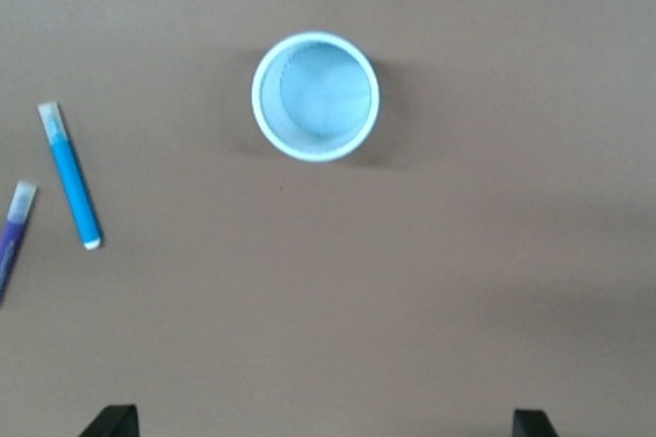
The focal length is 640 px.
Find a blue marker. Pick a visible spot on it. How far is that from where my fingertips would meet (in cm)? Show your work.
Where the fingertips would meet: at (333, 424), depth ≈ 16.4 cm
Blue marker: at (64, 154), depth ≈ 55.5 cm
Ahead = object depth - fingertip depth = 55.5 - 16.4 = 39.1 cm
Right of the fingertips ≈ -26.3 cm
Down from the fingertips ≈ -9.4 cm
Total distance = √(ahead² + right² + down²) = √(39.1² + (-26.3)² + (-9.4)²) = 48.1 cm
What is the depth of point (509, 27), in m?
0.530
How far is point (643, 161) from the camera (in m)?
0.552
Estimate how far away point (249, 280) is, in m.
0.585
